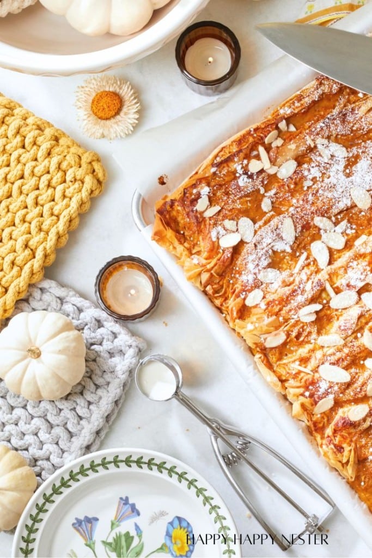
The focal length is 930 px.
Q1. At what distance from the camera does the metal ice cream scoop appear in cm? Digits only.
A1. 76.6

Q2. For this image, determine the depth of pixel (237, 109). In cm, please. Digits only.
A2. 74.3

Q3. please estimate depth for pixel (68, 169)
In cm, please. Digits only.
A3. 77.4

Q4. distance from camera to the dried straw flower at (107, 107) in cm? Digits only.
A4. 78.3

